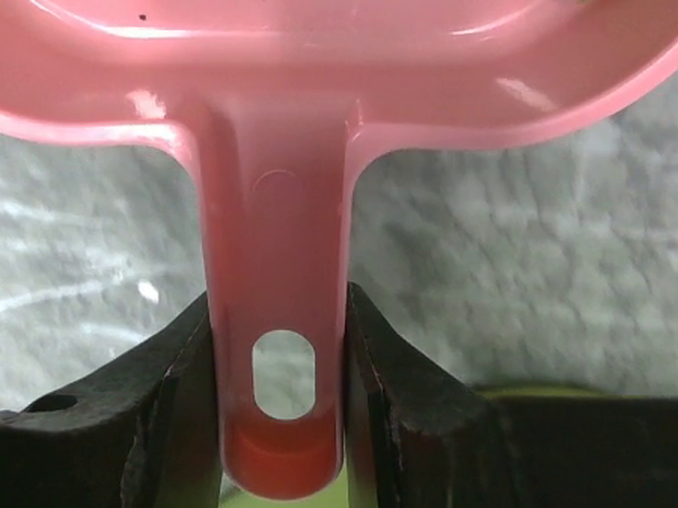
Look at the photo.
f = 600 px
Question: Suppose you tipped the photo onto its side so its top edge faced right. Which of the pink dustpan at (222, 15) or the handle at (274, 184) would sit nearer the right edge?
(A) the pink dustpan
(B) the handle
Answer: A

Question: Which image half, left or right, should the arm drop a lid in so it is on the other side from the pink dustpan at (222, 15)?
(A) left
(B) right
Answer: B

